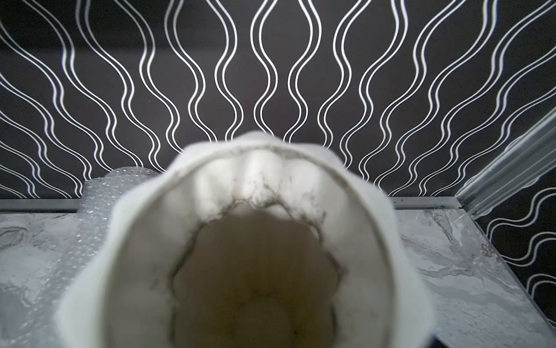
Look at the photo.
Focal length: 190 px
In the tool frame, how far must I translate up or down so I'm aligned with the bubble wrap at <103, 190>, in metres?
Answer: Shift 0.043 metres down.
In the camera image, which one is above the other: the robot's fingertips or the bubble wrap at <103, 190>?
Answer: In the camera image, the bubble wrap at <103, 190> is above the robot's fingertips.
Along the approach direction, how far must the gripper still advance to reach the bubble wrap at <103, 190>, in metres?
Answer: 0.148 metres in the pointing direction.
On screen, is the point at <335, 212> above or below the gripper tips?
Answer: The point at <335, 212> appears above the gripper tips in the camera image.
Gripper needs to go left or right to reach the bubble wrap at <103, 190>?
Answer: Pretty sure it's left.
